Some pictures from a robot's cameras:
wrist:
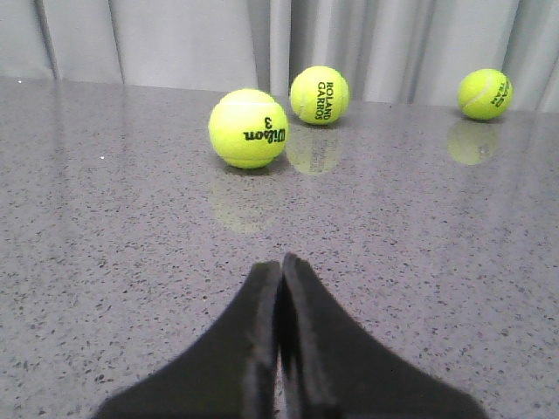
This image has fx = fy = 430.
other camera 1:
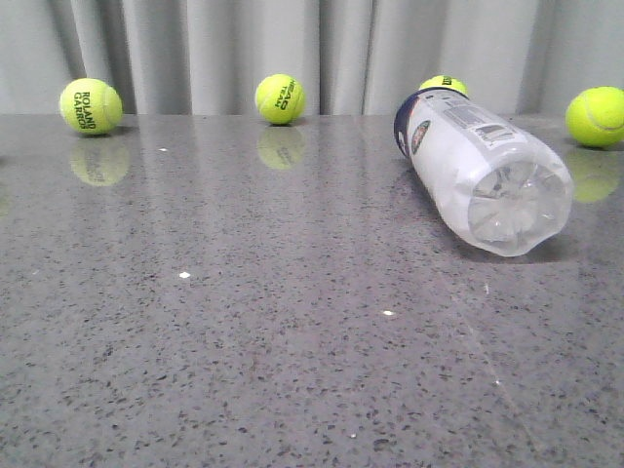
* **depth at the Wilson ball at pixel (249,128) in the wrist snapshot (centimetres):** 33.7
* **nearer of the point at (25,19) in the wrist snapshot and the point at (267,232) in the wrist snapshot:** point at (267,232) in the wrist snapshot
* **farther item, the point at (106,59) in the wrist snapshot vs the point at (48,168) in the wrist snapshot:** point at (106,59) in the wrist snapshot
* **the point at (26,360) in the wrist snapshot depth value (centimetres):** 18.2
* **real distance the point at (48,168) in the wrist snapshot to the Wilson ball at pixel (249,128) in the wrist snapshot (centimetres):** 16.8
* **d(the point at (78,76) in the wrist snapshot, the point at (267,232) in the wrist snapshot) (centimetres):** 47.2
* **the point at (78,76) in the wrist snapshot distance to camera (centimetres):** 61.4
